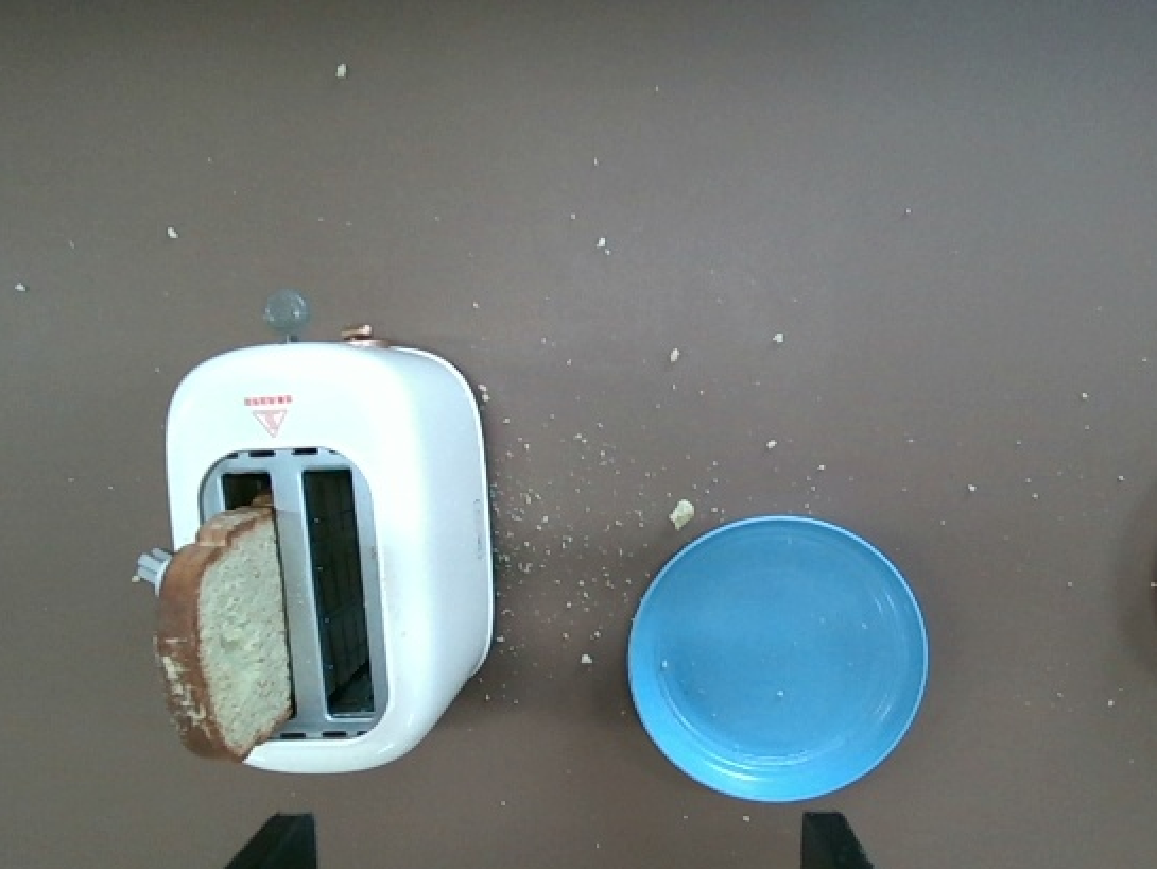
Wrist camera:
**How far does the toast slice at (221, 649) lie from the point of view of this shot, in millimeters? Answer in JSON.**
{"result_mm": 359}

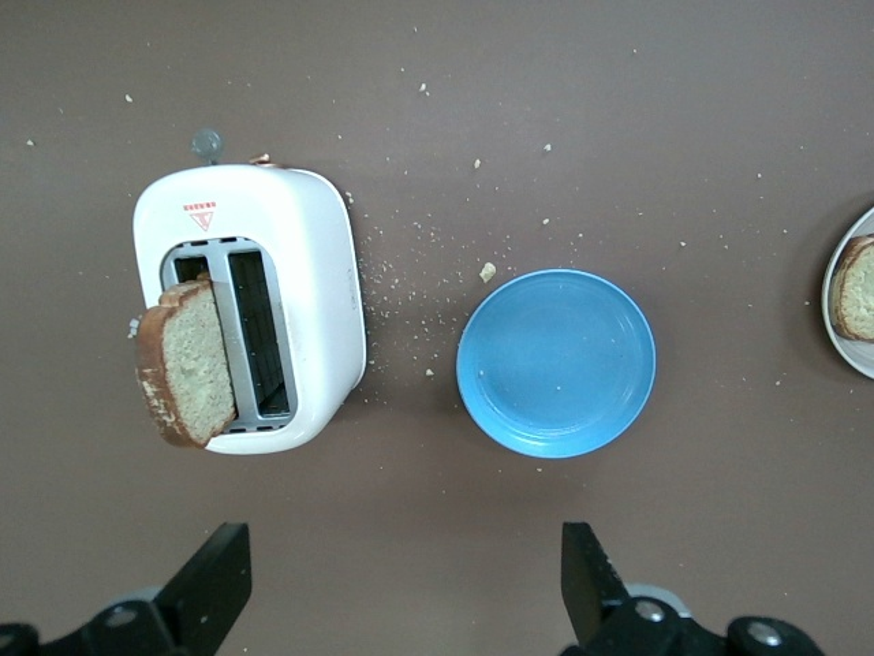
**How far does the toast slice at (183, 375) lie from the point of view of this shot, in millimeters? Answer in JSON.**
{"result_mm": 346}

